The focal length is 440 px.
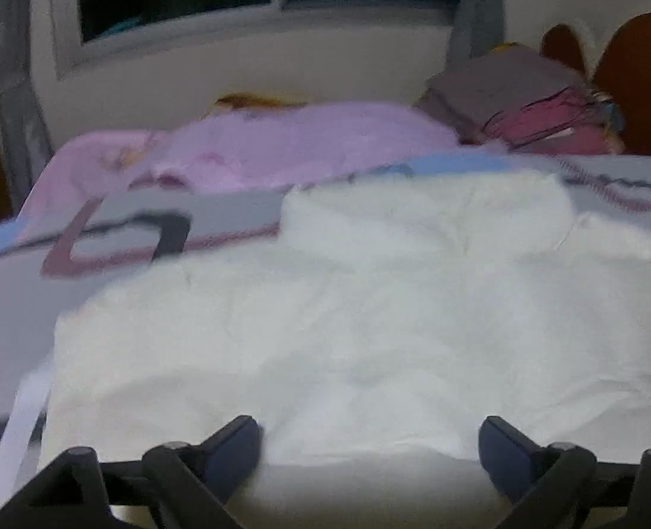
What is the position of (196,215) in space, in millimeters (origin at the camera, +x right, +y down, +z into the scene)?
(-118, -46, 396)

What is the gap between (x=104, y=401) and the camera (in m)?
0.18

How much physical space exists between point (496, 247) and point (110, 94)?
5.659 feet

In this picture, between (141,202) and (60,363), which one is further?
(141,202)

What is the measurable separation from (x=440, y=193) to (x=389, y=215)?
53 millimetres

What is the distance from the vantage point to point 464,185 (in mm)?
334

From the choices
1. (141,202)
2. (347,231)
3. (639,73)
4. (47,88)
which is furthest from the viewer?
(47,88)

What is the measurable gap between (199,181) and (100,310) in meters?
0.24

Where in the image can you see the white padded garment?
(381, 304)

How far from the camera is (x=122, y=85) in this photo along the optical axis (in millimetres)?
1531

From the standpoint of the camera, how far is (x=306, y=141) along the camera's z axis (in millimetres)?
632

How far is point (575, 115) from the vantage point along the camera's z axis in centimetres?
116.9

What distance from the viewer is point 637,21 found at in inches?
42.34

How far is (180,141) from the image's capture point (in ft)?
2.23

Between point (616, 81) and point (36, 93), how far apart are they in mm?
2206

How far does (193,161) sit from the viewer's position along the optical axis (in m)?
0.47

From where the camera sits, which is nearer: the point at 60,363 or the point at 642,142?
the point at 60,363

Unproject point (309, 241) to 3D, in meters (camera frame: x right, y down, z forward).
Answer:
(-0.010, -0.015, 0.285)
